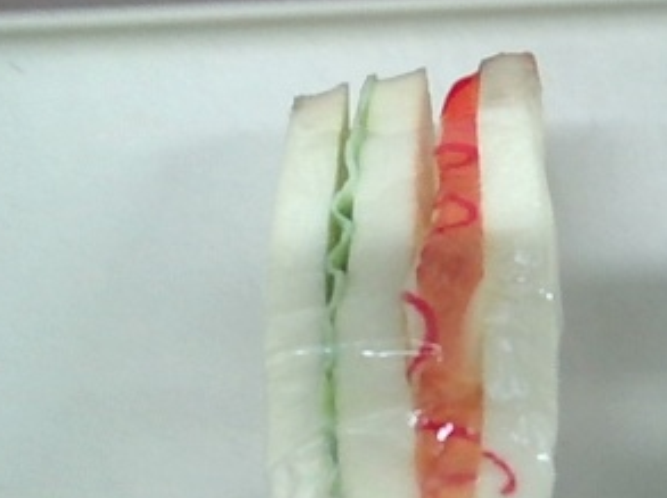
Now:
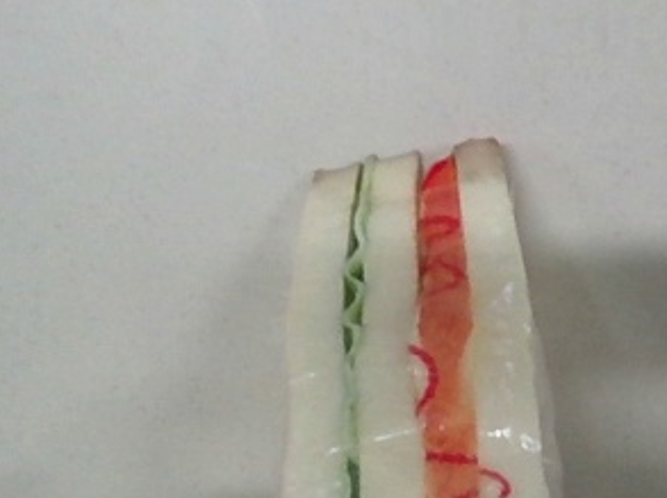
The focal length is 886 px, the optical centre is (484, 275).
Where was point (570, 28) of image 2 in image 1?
[634, 126]
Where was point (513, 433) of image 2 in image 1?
moved
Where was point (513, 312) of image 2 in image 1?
moved
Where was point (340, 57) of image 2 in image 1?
hidden
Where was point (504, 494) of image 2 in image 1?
moved
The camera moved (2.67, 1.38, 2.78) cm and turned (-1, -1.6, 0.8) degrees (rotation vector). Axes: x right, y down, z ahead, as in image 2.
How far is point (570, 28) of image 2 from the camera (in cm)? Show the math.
Match in image 1: (634, 126)
Lens distortion: small
Corrected for the turn = (634, 126) rotated by (1, 1.6, -0.8) degrees = (658, 107)
Shift in x = 658 - 570 = 88 px
Pixels from centre = 658 - 484 = 174 px
Depth = (focal length * move right - pixels from centre * move ahead) / shift = (886 * 2.67 - 174 * 2.78) / 88 = (2365.62 - 483.72) / 88 = 1881.9 / 88 = 21.4 cm
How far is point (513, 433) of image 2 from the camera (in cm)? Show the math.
Match in image 1: it moved, so can't triangulate
Depth by eye: about 15.3 cm
